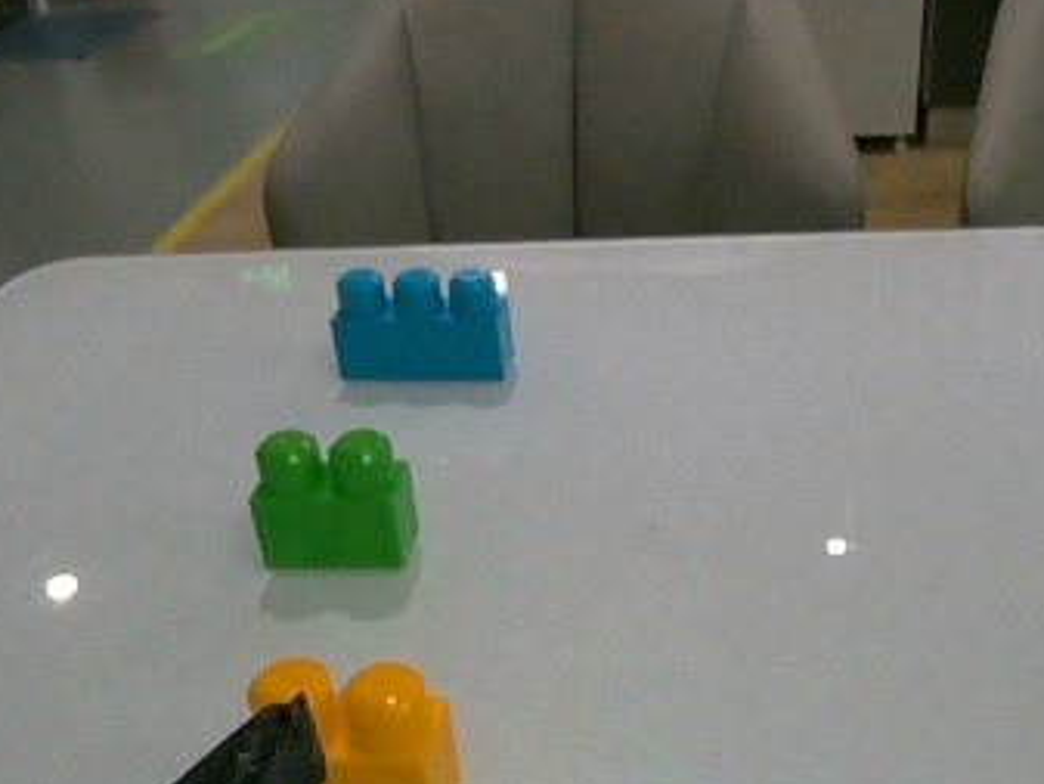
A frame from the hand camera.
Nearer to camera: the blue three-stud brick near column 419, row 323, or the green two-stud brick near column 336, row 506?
The green two-stud brick
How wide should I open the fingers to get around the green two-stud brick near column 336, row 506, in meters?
Approx. 0.070 m
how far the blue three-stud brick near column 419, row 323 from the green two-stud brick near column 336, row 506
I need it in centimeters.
Approx. 17.9 cm
